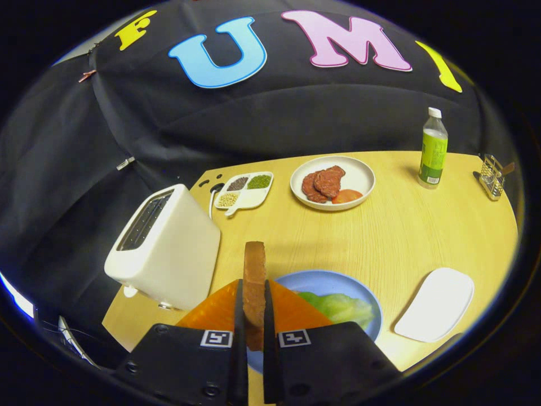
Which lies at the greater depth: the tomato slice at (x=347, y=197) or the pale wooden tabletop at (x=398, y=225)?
the tomato slice
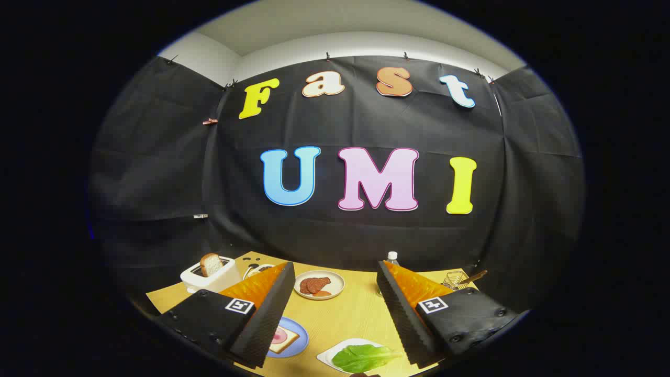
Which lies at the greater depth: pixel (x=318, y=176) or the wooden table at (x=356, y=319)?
pixel (x=318, y=176)
